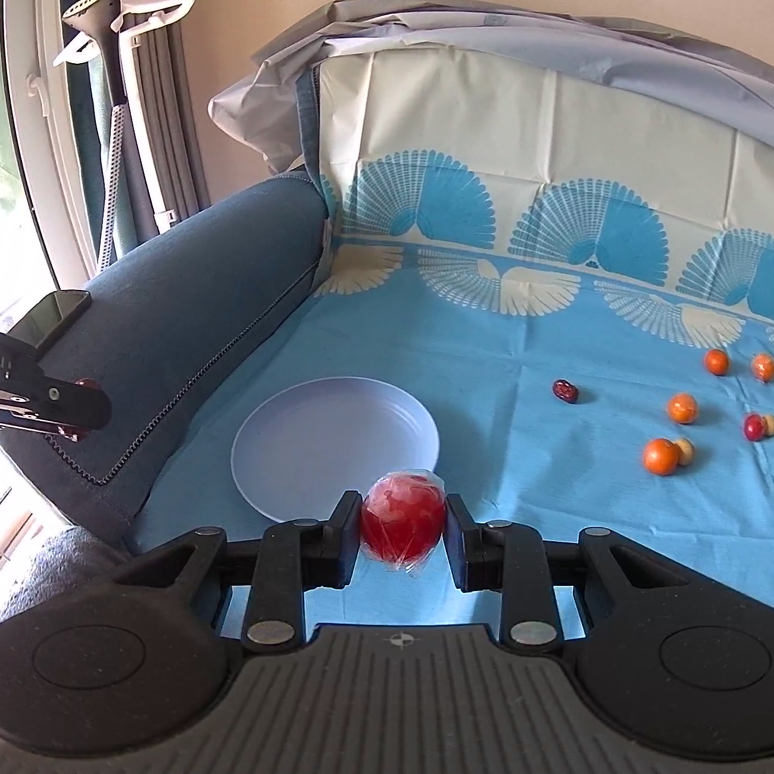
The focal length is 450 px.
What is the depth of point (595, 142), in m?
0.580
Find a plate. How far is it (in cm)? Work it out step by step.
Position in the image: (319, 439)
Edge pixels: (236, 486), (419, 402)
Size in pixels = sqrt((419 - 236)^2 + (486 - 402)^2) = 201 px
True size: about 20.2 cm
Distance = focal length * true size / size in pixels = 450 * 20.2 / 201 = 45.2 cm
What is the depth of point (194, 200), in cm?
99.4
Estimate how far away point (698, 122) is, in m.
0.501
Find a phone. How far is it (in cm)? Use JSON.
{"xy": [58, 310], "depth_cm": 36.0}
